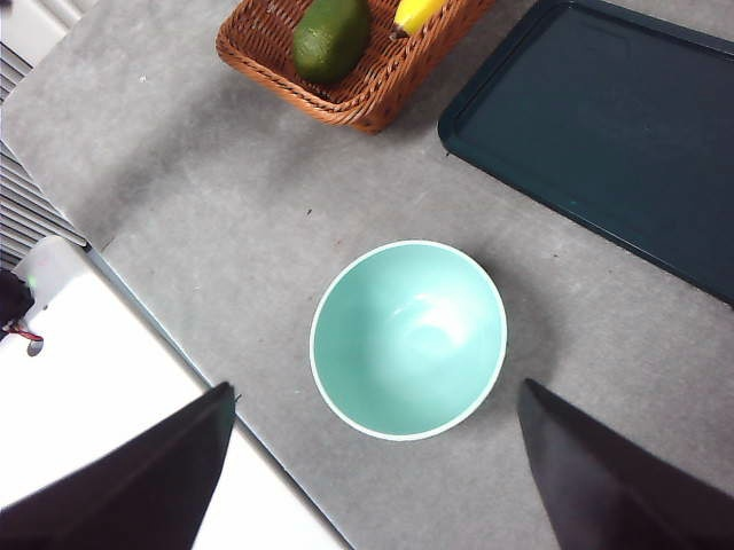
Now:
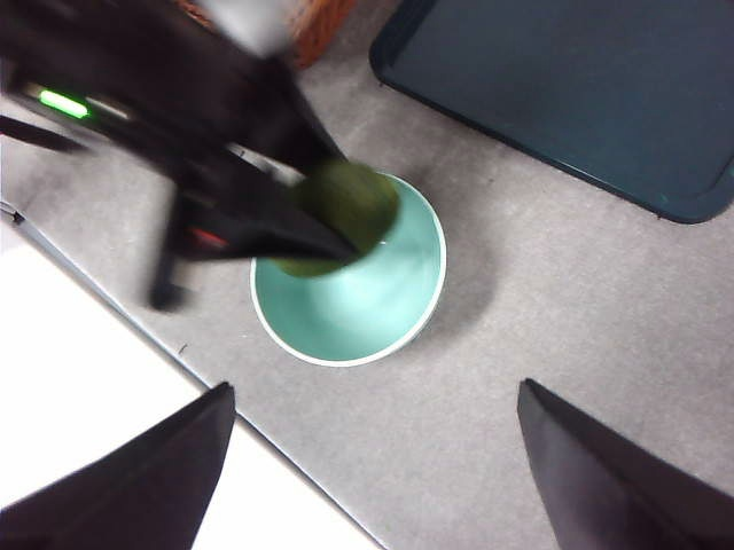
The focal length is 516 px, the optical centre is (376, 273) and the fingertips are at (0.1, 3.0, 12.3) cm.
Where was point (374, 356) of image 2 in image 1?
[426, 434]
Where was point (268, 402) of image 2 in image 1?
[316, 463]
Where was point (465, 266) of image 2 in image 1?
[524, 342]
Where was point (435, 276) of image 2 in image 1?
[493, 354]
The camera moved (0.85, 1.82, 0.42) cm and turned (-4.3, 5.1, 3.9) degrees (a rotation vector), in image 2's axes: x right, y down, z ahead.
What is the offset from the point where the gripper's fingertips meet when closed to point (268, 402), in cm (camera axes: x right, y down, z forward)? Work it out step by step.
Same point in image 1: (316, 463)
Lens distortion: small
Corrected for the turn = (316, 463) rotated by (4.3, -5.1, -3.9) degrees = (283, 427)
Parallax in y = 427 − 402 = 25 px
Pixels from centre = 427 − 273 = 154 px
Depth = (focal length × move down − pixels from centre × move ahead) / parallax = (516 × 1.82 − 154 × 0.42) / 25 = (939.12 − 64.68) / 25 = 874.44 / 25 = 35.0 cm
Right of the camera = (x − centre x) × depth / focal length = (268 − 376) × 35.0 / 516 = -7.3 cm
Down from the camera = (y − centre y) × depth / focal length = (402 − 273) × 35.0 / 516 = 8.8 cm
Offset = (right, down, depth) − fingertips = (-7.3, 8.8, 35.0) − (0.1, 3.0, 12.3) = (-7.4, 5.8, 22.7) cm
Would closing now pinch that exact spot? no
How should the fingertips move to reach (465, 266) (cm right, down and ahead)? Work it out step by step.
Same point in image 1: (524, 342)
Lens distortion: small
Corrected for the turn = (524, 342) rotated by (4.3, -5.1, -3.9) degrees = (478, 293)
Parallax in y = 293 − 266 = 27 px
Pixels from centre = 293 − 273 = 20 px
Depth = (focal length × move down − pixels from centre × move ahead) / parallax = (516 × 1.82 − 20 × 0.42) / 27 = (939.12 − 8.4) / 27 = 930.72 / 27 = 34.5 cm
Right of the camera = (x − centre x) × depth / focal length = (465 − 376) × 34.5 / 516 = 6.0 cm
Down from the camera = (y − centre y) × depth / focal length = (266 − 273) × 34.5 / 516 = -0.5 cm
Offset = (right, down, depth) − fingertips = (6.0, -0.5, 34.5) − (0.1, 3.0, 12.3) = (5.9, -3.5, 22.2) cm
Would closing now pinch that exact spot? no
